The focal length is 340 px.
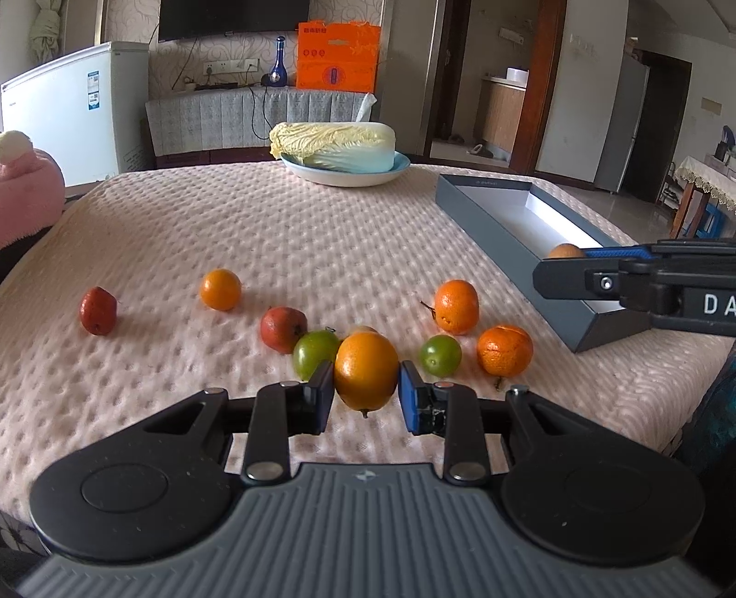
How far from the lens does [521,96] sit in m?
2.549

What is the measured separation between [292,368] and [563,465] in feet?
0.584

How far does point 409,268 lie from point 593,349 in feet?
0.607

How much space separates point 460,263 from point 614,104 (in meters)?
3.315

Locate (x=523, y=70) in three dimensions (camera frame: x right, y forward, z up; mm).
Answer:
(1513, 2571, 2107)

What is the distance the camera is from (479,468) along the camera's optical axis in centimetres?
6.0

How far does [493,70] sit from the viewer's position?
2.967m

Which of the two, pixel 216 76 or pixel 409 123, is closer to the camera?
pixel 216 76

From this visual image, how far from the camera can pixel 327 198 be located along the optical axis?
43.9cm

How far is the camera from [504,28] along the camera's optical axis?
2.660m

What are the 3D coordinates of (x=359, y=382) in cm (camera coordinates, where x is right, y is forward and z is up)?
(-0.3, 13.7, -3.8)

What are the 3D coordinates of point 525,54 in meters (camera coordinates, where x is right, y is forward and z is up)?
(1.755, 2.860, 2.591)

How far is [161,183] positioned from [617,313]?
59.5 centimetres

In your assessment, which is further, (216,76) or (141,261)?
(216,76)

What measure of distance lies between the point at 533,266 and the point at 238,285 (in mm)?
247

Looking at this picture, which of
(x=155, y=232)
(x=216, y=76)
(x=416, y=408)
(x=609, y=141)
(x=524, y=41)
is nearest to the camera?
(x=416, y=408)

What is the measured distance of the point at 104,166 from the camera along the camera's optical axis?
126.3 cm

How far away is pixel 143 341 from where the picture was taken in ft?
0.675

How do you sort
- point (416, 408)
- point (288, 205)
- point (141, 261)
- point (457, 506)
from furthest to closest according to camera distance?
1. point (288, 205)
2. point (141, 261)
3. point (416, 408)
4. point (457, 506)

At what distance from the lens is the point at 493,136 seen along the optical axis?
120.03 inches

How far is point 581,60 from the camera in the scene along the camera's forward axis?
191.2 centimetres

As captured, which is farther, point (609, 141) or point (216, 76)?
point (609, 141)

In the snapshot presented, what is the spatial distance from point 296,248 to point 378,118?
1.998m
